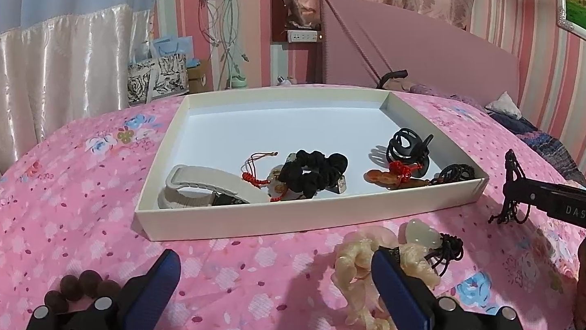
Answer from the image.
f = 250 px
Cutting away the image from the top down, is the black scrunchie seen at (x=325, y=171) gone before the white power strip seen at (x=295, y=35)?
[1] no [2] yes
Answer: 1
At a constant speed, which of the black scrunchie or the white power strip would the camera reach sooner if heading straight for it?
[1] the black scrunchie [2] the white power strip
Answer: 1
